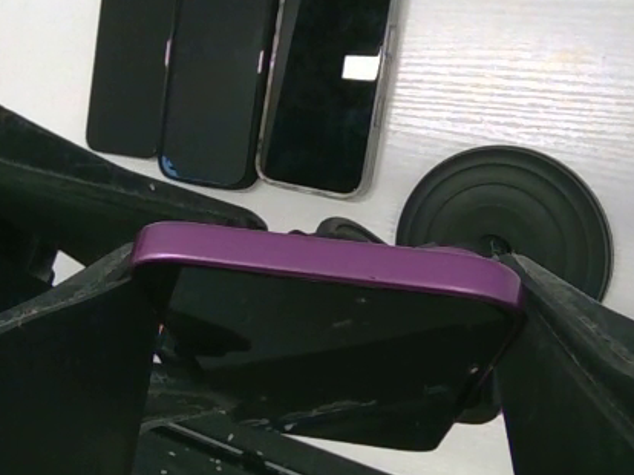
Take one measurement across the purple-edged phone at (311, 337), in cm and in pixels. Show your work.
Real span ≈ 6.4 cm
Edges: (163, 322), (499, 357)
Apparent span = sqrt((499 - 163)^2 + (357 - 322)^2) = 338 px
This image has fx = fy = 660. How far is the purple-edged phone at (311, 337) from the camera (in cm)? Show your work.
Distance = focal length * real span / apparent span = 660 * 6.4 / 338 = 12.5 cm
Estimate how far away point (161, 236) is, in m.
0.113
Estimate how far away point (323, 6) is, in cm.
39.7
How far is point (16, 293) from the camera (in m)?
0.200
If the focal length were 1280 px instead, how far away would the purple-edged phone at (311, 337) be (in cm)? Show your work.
Distance = focal length * real span / apparent span = 1280 * 6.4 / 338 = 24.2 cm
